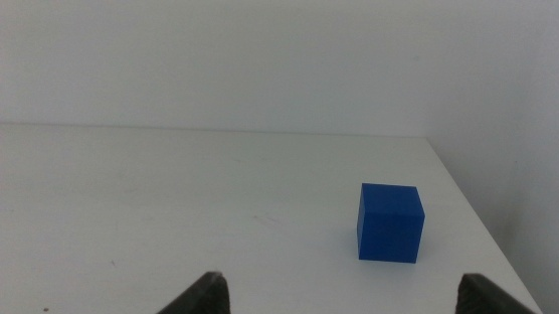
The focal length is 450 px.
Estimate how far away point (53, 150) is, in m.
0.555
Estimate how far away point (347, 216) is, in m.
0.455
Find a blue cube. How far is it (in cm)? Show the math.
Position in the image: (389, 221)
Opposite edges: (388, 260), (393, 185)
Apparent span = √((393 - 388)² + (260 - 185)²) = 75 px
Physical span ≈ 6.7 cm
Depth = focal length × physical span / apparent span = 450 × 6.7 / 75 = 40.2 cm
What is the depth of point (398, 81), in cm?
61.9
